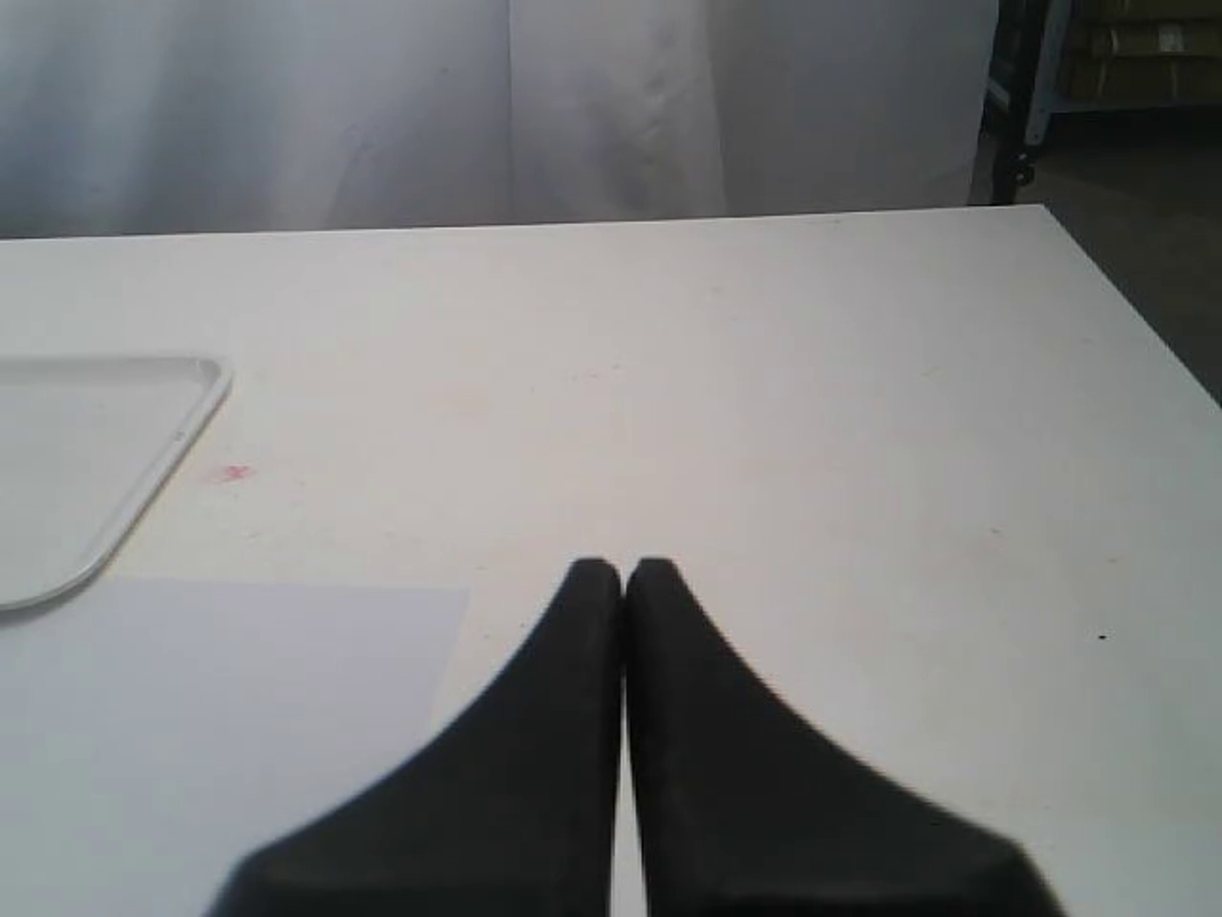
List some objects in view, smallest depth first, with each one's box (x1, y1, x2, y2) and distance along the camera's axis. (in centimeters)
white paper sheet: [0, 579, 466, 917], 32.0 cm
white tray: [0, 355, 231, 611], 46.0 cm

